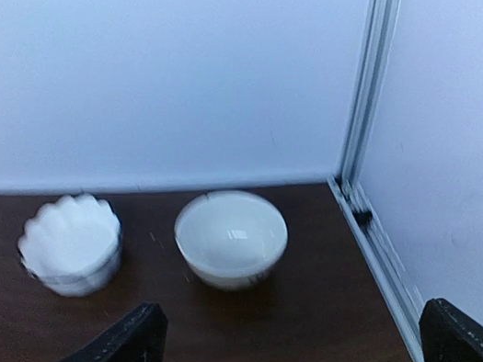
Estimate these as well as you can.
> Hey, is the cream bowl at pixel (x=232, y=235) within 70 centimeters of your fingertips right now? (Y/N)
Y
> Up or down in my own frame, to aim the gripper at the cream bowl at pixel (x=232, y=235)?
down
